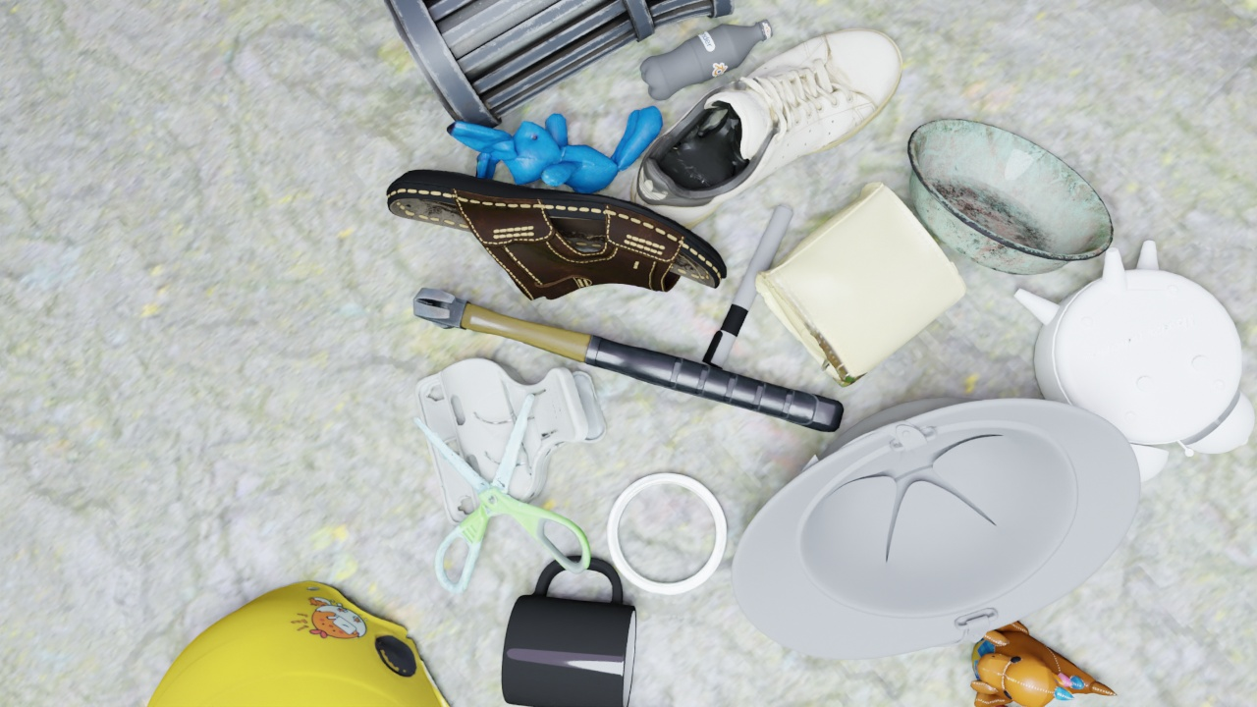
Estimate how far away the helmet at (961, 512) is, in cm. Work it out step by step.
Edges: (735, 558), (1139, 489)
True size parallel to the image plane ≈ 29.1 cm
Size in pixels = √((1139 − 735)² + (558 − 489)²) = 410 px
Focal length ≈ 900 px
Depth = focal length × true size ÷ size in pixels = 900 × 29.1 ÷ 410 = 63.9 cm
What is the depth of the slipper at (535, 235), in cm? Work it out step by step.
Edges: (387, 207), (724, 261)
True size parallel to the image plane ≈ 26.1 cm
Size in pixels = √((724 − 387)² + (261 − 207)²) = 341 px
Depth = focal length × true size ÷ size in pixels = 900 × 26.1 ÷ 341 = 68.9 cm
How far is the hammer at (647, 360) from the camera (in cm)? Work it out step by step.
Edges: (414, 300), (840, 417)
True size parallel to the image plane ≈ 33.4 cm
Size in pixels = √((840 − 414)² + (417 − 300)²) = 442 px
Depth = focal length × true size ÷ size in pixels = 900 × 33.4 ÷ 442 = 68.0 cm
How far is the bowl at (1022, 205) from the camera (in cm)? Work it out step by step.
Edges: (909, 137), (1109, 247)
True size parallel to the image plane ≈ 16.7 cm
Size in pixels = √((1109 − 909)² + (247 − 137)²) = 228 px
Depth = focal length × true size ÷ size in pixels = 900 × 16.7 ÷ 228 = 65.9 cm
